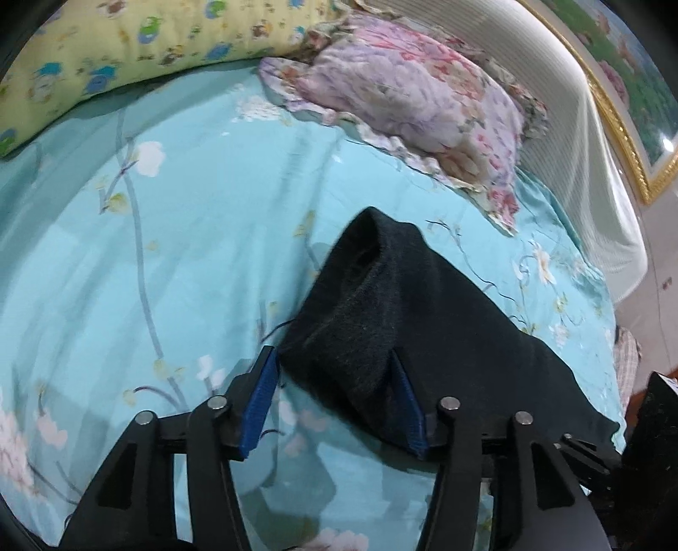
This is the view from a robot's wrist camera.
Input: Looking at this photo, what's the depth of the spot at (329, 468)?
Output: Roughly 0.112 m.
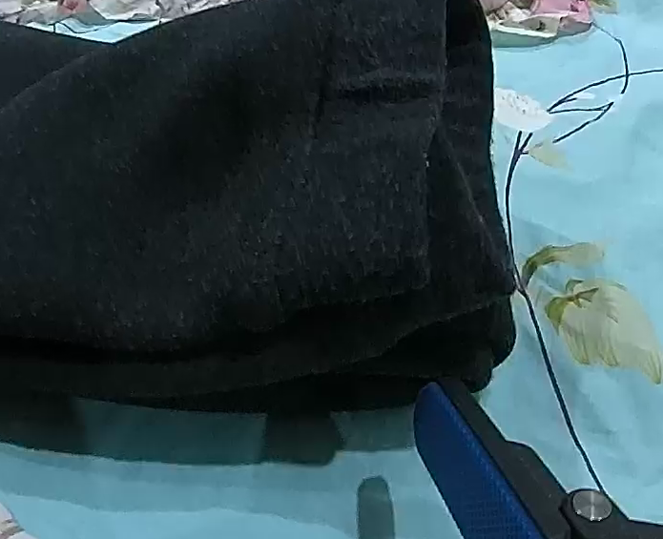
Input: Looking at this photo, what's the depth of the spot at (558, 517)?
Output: Roughly 0.078 m.
